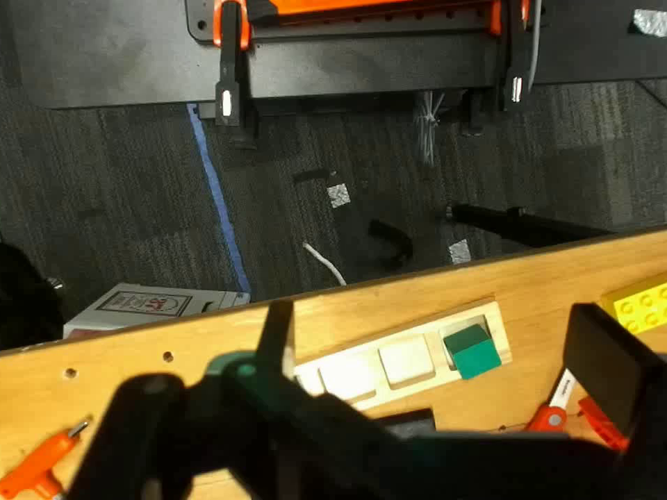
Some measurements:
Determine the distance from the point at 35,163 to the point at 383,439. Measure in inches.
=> 55.9 inches
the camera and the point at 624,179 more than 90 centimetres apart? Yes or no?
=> yes
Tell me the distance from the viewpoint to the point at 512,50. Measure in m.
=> 0.410 metres
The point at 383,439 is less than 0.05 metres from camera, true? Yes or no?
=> no
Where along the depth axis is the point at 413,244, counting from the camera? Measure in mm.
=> 1337 millimetres
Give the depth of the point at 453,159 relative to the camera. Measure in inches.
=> 51.4 inches
